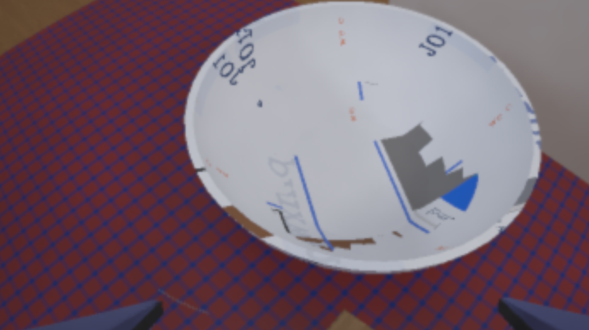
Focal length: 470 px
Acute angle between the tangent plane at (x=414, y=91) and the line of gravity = 40°
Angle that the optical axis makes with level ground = 53°
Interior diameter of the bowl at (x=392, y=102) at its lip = 14.2 cm
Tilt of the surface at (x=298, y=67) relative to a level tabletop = 53°
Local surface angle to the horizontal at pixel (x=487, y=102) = 59°
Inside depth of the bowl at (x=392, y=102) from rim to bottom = 4.9 cm
